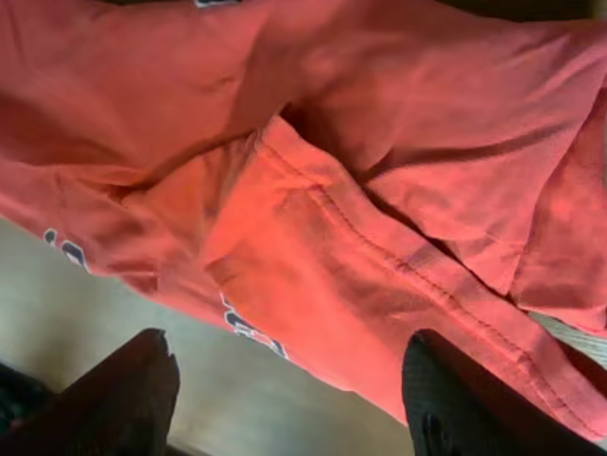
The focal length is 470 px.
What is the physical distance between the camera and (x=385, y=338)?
0.179m

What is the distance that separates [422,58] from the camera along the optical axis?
0.156m

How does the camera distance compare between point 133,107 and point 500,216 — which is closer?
point 500,216

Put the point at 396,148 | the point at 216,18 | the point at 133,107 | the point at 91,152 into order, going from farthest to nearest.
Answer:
the point at 91,152
the point at 133,107
the point at 216,18
the point at 396,148

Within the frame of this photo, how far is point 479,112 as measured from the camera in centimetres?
15.2

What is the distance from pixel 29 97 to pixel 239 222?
16.6 centimetres

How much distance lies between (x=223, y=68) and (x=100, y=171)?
10.0cm

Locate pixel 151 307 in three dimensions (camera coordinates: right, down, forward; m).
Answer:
(-0.121, 0.063, 0.366)

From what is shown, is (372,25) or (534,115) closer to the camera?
(534,115)

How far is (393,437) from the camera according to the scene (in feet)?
1.005

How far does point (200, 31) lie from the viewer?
0.677 feet

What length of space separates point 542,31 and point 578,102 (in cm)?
2.3

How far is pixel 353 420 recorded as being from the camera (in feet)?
1.037

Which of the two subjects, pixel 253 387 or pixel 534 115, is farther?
pixel 253 387

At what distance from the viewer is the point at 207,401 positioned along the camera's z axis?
391mm

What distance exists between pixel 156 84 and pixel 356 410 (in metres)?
0.234

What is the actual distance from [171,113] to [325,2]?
0.317 feet

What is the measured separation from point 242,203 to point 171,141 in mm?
73

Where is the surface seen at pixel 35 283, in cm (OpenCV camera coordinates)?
(-25.7, 5.3, 43.8)

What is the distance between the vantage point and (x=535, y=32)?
0.141m

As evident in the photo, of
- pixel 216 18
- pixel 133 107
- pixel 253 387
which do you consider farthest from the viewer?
pixel 253 387

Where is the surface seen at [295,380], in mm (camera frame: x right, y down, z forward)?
(-6, 106, 325)

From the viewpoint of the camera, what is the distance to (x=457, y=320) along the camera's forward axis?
0.171m
